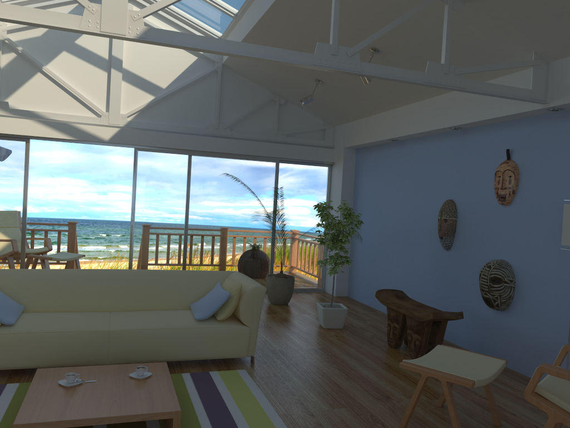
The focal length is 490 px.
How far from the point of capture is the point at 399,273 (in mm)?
6065

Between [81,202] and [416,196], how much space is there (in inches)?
375

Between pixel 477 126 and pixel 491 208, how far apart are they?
0.83 m

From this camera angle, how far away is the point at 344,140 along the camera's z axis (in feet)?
23.8

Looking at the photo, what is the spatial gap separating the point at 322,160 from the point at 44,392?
5.40 metres

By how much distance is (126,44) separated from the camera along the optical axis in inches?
260

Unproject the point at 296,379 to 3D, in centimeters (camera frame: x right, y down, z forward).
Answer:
(9, 127, 379)

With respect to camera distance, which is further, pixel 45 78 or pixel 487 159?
pixel 45 78

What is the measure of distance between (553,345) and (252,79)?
505 cm

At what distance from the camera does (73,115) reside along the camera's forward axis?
6.38 metres

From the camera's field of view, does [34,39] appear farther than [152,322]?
Yes

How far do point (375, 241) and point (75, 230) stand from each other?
501cm

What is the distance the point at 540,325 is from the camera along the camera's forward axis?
13.3 feet

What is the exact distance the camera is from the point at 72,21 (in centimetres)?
274

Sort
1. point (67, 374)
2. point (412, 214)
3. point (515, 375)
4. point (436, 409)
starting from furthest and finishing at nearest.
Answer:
point (412, 214) → point (515, 375) → point (436, 409) → point (67, 374)

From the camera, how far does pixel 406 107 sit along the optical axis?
5.73 meters

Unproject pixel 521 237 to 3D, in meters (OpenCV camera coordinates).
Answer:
(2.05, 0.20, 4.29)

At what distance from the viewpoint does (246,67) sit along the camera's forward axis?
6727mm

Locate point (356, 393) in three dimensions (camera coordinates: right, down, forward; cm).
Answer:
(52, 129, 357)

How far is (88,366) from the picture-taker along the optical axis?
3200 mm

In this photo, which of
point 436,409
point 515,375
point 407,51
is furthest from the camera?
point 407,51

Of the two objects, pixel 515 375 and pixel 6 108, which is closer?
pixel 515 375

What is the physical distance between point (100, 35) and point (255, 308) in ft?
7.63
